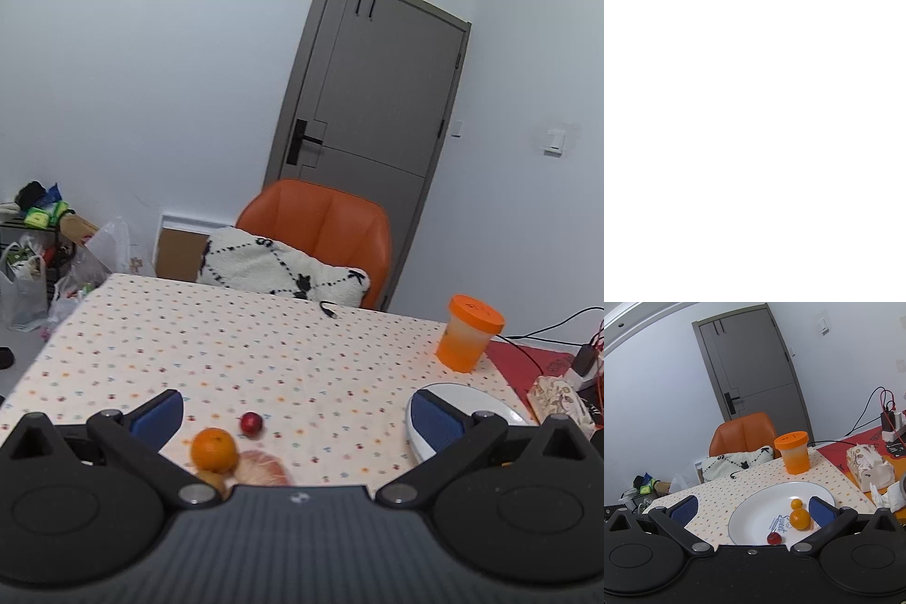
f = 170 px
Query: Tell me the distance between the camera and the tissue pack at <868, 464>. A rough figure will do.
Result: Looks like 31 cm.
Query: Tell me the distance from the viewpoint to the red fruit at <774, 538>. A rough figure will do.
Result: Maybe 26 cm.
Query: pixel <740, 380> or the white plate at <754, 520> nearer to camera
Result: The white plate at <754, 520>, by the look of it.
Query: How far would I have to move to get from the smaller orange fruit at <796, 503> to the white plate at <754, 520> in a straight line? A rough figure will do.
Result: That's roughly 10 cm.
Query: the orange lidded cup at <793, 453> or the smaller orange fruit at <796, 503> nearer to camera
Result: Looks like the smaller orange fruit.
Query: Pixel <685, 423> closer than pixel <807, 468>? Reply YES or NO.
Result: NO
Query: How far from the tissue pack at <868, 464> is the red fruit at <774, 538>? A rough figure will do.
Result: About 24 cm apart.
